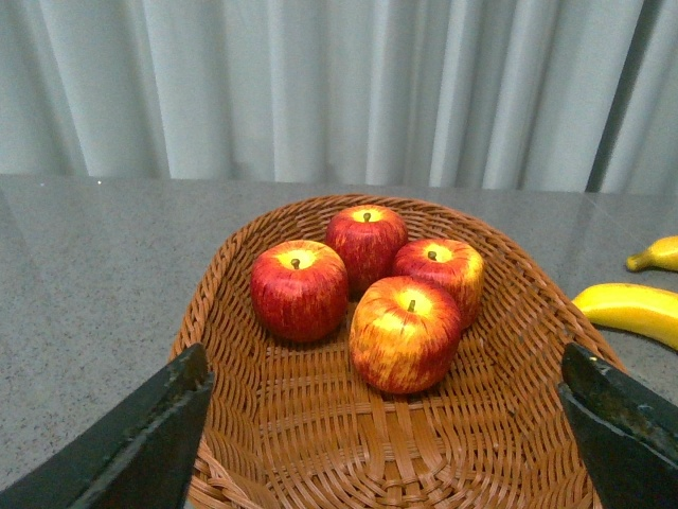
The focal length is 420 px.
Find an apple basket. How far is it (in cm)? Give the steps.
Location: (300, 435)
Opposite edges: (172, 350), (612, 351)
Apparent span = √((612 − 172)² + (351 − 350)²) = 440 px
Real span ≈ 23.9 cm
Depth = focal length × real span ÷ apparent span = 420 × 23.9 ÷ 440 = 22.8 cm
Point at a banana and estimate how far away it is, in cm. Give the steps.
Location: (637, 308)
Opposite edges: (624, 329), (638, 284)
Apparent span = √((638 − 624)² + (329 − 284)²) = 47 px
Real span ≈ 3.9 cm
Depth = focal length × real span ÷ apparent span = 420 × 3.9 ÷ 47 = 34.9 cm
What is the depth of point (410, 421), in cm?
25.4
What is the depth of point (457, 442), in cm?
24.3
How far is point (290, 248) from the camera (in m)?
0.307
